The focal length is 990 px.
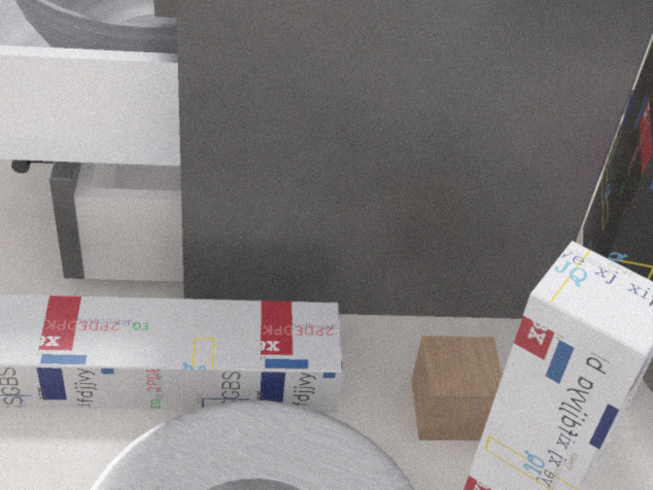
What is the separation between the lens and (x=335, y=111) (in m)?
0.500

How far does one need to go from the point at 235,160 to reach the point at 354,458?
0.168m

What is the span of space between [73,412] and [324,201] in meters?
0.180

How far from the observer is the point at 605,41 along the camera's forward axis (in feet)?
1.564

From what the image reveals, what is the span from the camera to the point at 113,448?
1.740 ft

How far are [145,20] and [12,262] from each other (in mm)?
173

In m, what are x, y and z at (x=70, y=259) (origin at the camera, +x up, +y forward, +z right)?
(-0.008, 0.587, -0.151)

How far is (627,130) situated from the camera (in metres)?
0.599

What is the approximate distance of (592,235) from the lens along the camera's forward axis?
0.645m

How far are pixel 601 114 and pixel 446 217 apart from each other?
102 mm

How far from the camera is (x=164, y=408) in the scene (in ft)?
1.803

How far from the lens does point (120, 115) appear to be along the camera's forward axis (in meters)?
0.516

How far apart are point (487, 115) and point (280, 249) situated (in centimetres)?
14.3

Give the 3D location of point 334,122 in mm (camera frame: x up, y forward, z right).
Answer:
(62, 505, 4)

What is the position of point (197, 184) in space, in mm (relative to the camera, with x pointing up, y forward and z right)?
(33, 531, -69)

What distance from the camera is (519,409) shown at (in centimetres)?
41.5

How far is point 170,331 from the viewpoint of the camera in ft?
1.779

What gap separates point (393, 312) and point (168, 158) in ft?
0.562
